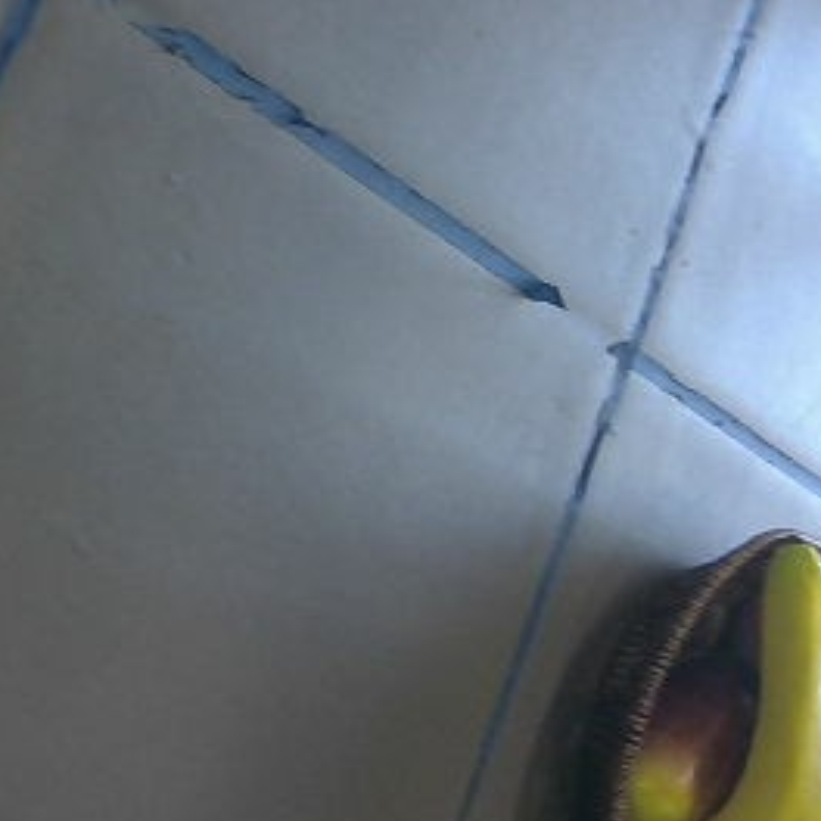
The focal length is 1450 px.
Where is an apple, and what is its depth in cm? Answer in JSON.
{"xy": [688, 763], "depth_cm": 70.3}
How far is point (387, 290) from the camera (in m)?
0.57
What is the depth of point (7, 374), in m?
0.44
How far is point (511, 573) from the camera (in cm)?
66.0
